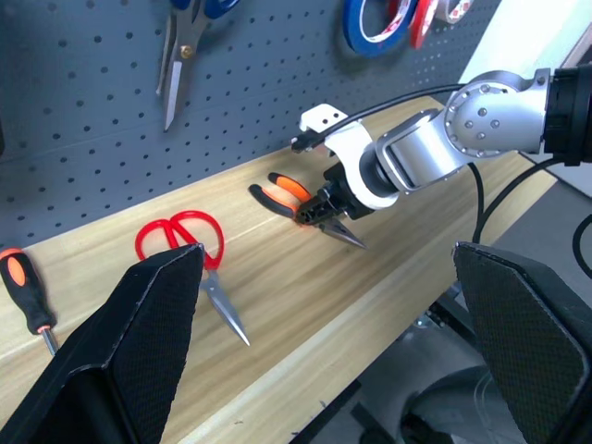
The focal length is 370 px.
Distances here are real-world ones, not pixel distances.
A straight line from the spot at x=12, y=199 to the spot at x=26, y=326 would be 4.3 inches long.
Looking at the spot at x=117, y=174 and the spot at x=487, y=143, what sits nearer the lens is the spot at x=487, y=143.
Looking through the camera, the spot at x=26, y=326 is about 12.0 inches away.
